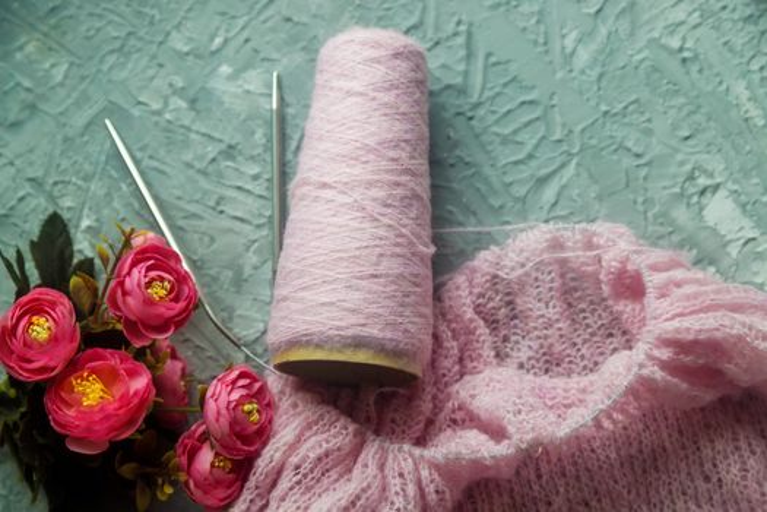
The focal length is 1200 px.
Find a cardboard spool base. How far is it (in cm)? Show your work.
Pixel: (345, 366)
Edges: (272, 359), (420, 373)
Apparent size = sqrt((420 - 272)^2 + (373 - 359)^2) = 149 px
Real size ≈ 7.3 cm
Distance = focal length * real size / apparent size = 1200 * 7.3 / 149 = 58.8 cm
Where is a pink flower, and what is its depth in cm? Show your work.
Pixel: (100, 398)
Edges: (56, 430), (145, 366)
Apparent size = sqrt((145 - 56)^2 + (430 - 366)^2) = 110 px
Real size ≈ 5.3 cm
Distance = focal length * real size / apparent size = 1200 * 5.3 / 110 = 57.8 cm
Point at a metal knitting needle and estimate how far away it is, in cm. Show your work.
Pixel: (174, 245)
Edges: (104, 122), (271, 370)
Apparent size = sqrt((271 - 104)^2 + (370 - 122)^2) = 299 px
Real size ≈ 16.7 cm
Distance = focal length * real size / apparent size = 1200 * 16.7 / 299 = 67.0 cm
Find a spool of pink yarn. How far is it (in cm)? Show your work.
Pixel: (358, 221)
Edges: (344, 382), (376, 31)
Apparent size = sqrt((376 - 344)^2 + (382 - 31)^2) = 352 px
Real size ≈ 17.6 cm
Distance = focal length * real size / apparent size = 1200 * 17.6 / 352 = 60.0 cm
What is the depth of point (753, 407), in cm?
60.9
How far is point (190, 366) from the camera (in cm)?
65.5
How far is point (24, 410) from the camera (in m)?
0.589
